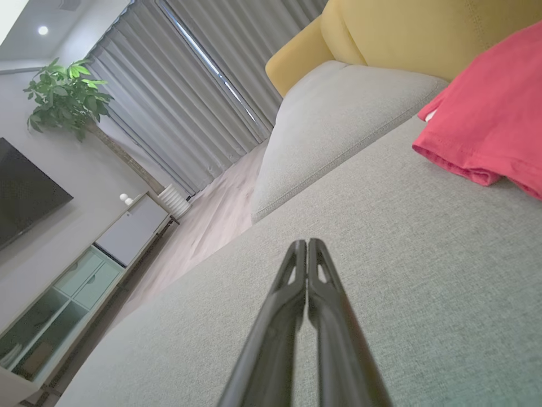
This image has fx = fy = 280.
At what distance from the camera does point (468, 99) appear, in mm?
228

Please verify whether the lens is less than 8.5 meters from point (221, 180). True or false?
true

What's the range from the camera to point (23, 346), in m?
1.721

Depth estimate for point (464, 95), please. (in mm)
234

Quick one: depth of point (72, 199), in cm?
276.6

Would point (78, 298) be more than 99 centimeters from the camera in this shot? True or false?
true

